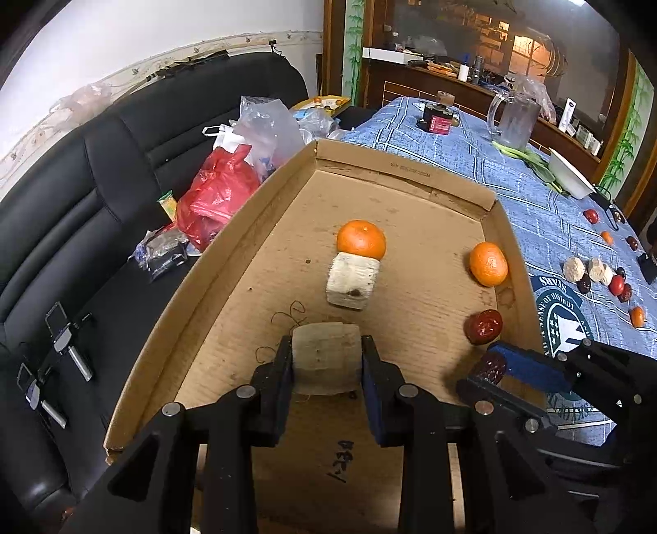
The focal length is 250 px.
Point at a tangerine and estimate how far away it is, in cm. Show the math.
Position in the image: (361, 240)
Opposite edges: (337, 233), (386, 243)
Size in the image = sqrt((386 - 337)^2 + (243 - 233)^2) = 50 px
Physical size ≈ 3.3 cm
Depth = focal length * physical size / size in the image = 250 * 3.3 / 50 = 16.5 cm
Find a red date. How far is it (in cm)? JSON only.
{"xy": [484, 326], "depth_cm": 13.8}
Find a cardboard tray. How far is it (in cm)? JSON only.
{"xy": [213, 263], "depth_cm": 13.3}
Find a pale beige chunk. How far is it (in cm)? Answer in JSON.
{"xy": [326, 357], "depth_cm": 9.9}
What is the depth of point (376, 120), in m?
0.387
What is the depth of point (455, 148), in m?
0.324
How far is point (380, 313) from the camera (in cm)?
15.4
